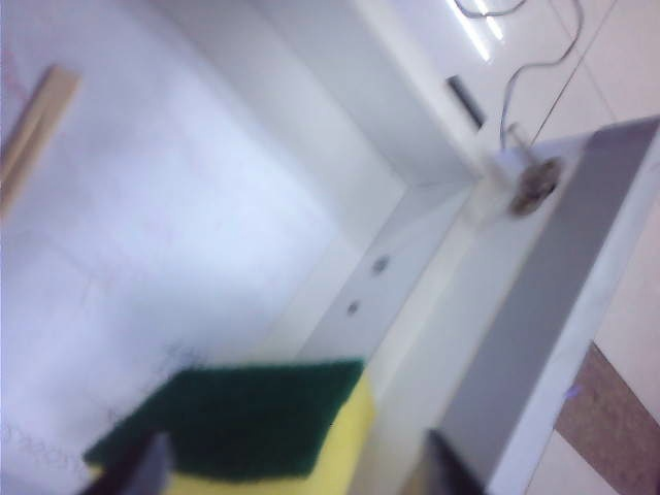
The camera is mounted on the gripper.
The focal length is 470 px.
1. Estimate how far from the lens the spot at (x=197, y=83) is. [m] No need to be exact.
0.25 m
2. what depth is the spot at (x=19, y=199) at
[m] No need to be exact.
0.21 m
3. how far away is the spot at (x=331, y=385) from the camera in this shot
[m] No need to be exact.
0.20 m
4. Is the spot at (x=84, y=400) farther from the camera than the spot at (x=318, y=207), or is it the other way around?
the spot at (x=318, y=207)
